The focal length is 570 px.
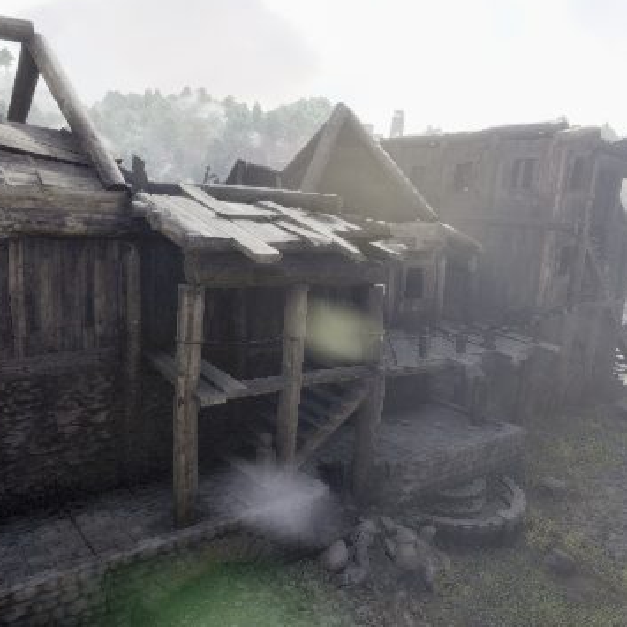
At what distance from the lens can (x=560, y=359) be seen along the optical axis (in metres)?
21.0

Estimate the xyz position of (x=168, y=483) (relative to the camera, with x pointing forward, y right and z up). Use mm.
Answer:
(11887, -3159, -3730)

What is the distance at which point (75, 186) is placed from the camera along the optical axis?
10560mm

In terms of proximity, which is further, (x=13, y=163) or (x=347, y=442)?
(x=347, y=442)

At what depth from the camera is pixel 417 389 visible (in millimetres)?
17743

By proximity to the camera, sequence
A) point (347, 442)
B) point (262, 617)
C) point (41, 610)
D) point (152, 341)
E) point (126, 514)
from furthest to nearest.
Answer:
point (347, 442) > point (152, 341) > point (126, 514) > point (262, 617) > point (41, 610)

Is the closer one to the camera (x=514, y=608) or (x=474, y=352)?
(x=514, y=608)

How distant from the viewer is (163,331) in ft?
38.5

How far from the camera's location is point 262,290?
13213mm

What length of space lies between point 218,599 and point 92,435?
4.08m

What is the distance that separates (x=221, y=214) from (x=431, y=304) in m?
8.73

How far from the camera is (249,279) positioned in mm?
10225

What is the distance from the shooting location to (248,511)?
10.6 metres

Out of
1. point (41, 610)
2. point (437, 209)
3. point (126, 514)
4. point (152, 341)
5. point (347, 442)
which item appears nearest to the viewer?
point (41, 610)

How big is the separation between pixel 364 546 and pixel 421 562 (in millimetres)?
1272

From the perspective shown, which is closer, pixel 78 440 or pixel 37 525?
pixel 37 525

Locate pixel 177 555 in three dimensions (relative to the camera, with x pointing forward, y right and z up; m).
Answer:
(9.54, -2.43, -4.34)

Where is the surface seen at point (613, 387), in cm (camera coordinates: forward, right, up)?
(2526, 1354, -346)

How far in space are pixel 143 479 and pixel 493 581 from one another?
26.4ft

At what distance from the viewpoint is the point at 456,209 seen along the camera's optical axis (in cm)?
2190

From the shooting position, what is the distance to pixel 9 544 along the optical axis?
931cm

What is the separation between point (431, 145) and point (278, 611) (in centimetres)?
1811

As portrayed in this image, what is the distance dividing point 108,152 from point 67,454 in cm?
588
